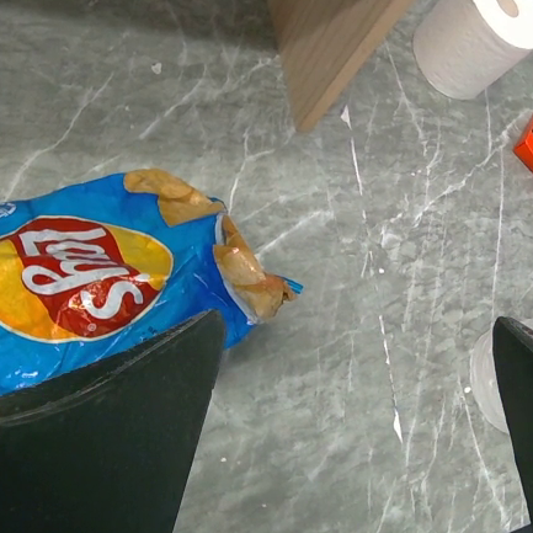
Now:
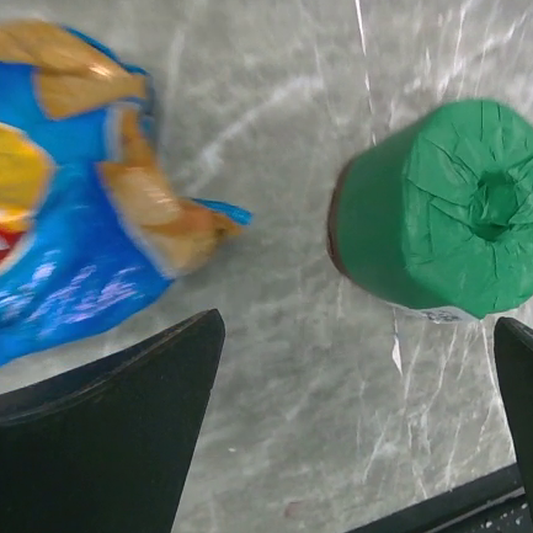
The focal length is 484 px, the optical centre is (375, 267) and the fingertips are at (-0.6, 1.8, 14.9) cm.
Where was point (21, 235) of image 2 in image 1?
[157, 293]
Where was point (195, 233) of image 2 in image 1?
[272, 291]
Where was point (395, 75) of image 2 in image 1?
[384, 210]
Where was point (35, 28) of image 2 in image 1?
[155, 173]
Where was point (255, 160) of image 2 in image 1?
[286, 267]
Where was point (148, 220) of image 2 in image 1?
[242, 282]
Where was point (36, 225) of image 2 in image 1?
[166, 287]
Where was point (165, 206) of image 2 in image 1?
[255, 271]
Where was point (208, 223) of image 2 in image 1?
[280, 285]
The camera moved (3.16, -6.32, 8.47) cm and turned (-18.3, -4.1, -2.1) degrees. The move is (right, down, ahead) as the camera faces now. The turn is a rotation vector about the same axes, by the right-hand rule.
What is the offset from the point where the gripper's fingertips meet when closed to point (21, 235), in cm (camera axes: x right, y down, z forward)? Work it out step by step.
Same point in image 1: (157, 293)
Lens distortion: small
Corrected for the turn = (157, 293) rotated by (18.3, 4.1, 2.1) degrees = (193, 129)
Parallax in x = 193 - 21 = 172 px
Pixels from centre = 193 - 375 = -182 px
Depth = (focal length * move right - pixels from centre * move ahead) / parallax = (484 * 3.16 - (-182) * 8.47) / 172 = (1529.44 - (-1541.54)) / 172 = 3070.98 / 172 = 17.9 cm
Right of the camera ≈ -13.3 cm
Down from the camera ≈ -1.2 cm
From the fingertips = (right, down, depth) - fingertips = (-13.3, -1.2, 17.9) - (-0.6, 1.8, 14.9) = (-12.7, -3.0, 3.0) cm
Between the fingers? no
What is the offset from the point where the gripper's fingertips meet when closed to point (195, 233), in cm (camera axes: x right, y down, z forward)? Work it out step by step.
Same point in image 1: (272, 291)
Lens distortion: small
Corrected for the turn = (272, 291) rotated by (18.3, 4.1, 2.1) degrees = (307, 130)
Parallax in x = 307 - 195 = 112 px
Pixels from centre = 307 - 375 = -68 px
Depth = (focal length * move right - pixels from centre * move ahead) / parallax = (484 * 3.16 - (-68) * 8.47) / 112 = (1529.44 - (-575.96)) / 112 = 2105.4 / 112 = 18.8 cm
Right of the camera = (x - centre x) * depth / focal length = (195 - 375) * 18.8 / 484 = -7.0 cm
Down from the camera = (y - centre y) * depth / focal length = (233 - 267) * 18.8 / 484 = -1.3 cm
From the fingertips = (right, down, depth) - fingertips = (-7.0, -1.3, 18.8) - (-0.6, 1.8, 14.9) = (-6.4, -3.1, 3.9) cm
Between the fingers? no
